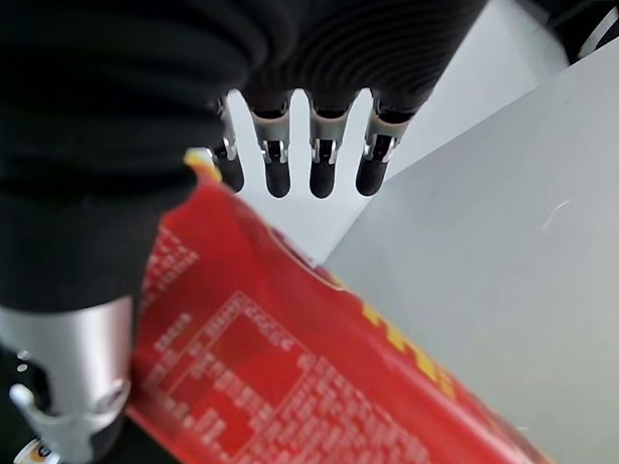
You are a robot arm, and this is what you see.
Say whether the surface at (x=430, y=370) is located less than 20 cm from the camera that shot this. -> yes
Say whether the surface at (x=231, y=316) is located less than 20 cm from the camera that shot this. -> yes
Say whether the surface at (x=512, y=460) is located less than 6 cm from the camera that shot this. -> no
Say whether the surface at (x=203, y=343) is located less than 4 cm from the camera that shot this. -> no
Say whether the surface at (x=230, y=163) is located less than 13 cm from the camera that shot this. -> no
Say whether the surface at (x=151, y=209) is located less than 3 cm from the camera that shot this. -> no
